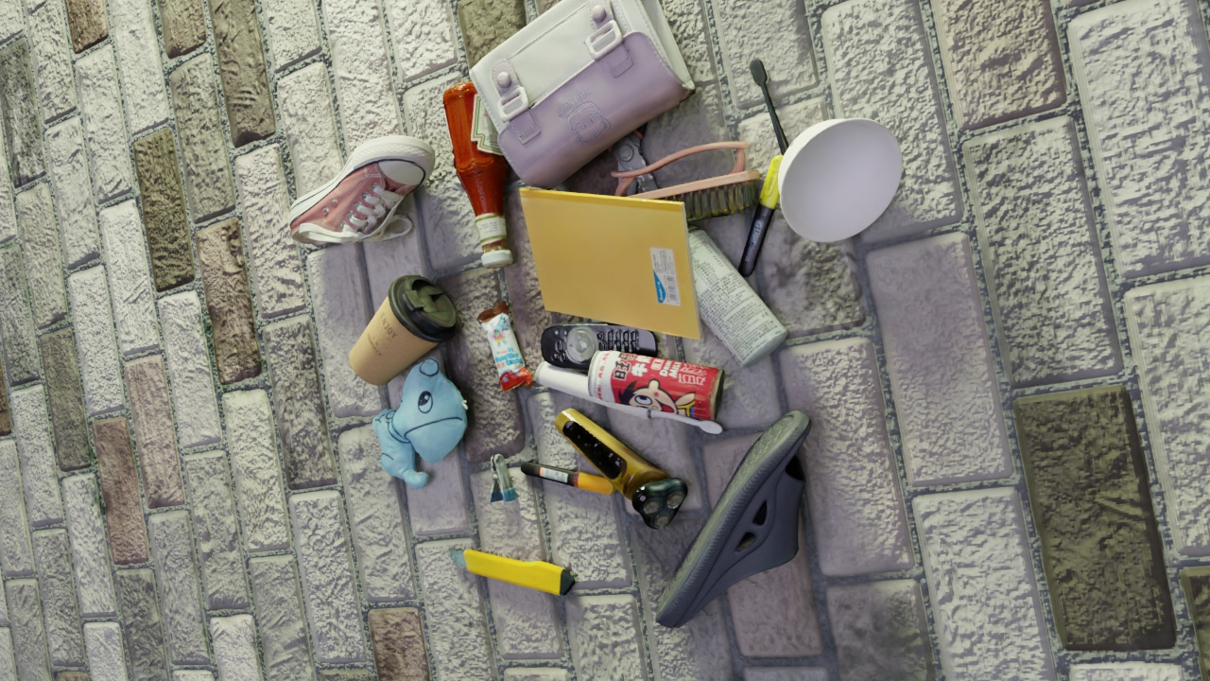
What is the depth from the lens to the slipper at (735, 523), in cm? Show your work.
Edges: (805, 413), (678, 627)
Real size across the view: about 24.3 cm
Size in pixels = sqrt((805 - 678)^2 + (627 - 413)^2) = 249 px
Focal length: about 870 px
Distance from the camera = focal length * real size / size in pixels = 870 * 24.3 / 249 = 84.9 cm
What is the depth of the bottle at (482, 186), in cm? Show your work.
Edges: (457, 84), (509, 264)
Real size across the view: about 21.2 cm
Size in pixels = sqrt((509 - 457)^2 + (264 - 84)^2) = 187 px
Distance from the camera = focal length * real size / size in pixels = 870 * 21.2 / 187 = 98.6 cm
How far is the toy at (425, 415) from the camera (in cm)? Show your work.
Edges: (453, 382), (385, 471)
Real size across the view: about 13.4 cm
Size in pixels = sqrt((453 - 385)^2 + (471 - 382)^2) = 112 px
Distance from the camera = focal length * real size / size in pixels = 870 * 13.4 / 112 = 104.1 cm
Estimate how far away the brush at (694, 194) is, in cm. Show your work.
Edges: (617, 196), (756, 170)
Real size across the view: about 14.0 cm
Size in pixels = sqrt((756 - 617)^2 + (196 - 170)^2) = 141 px
Distance from the camera = focal length * real size / size in pixels = 870 * 14.0 / 141 = 86.4 cm
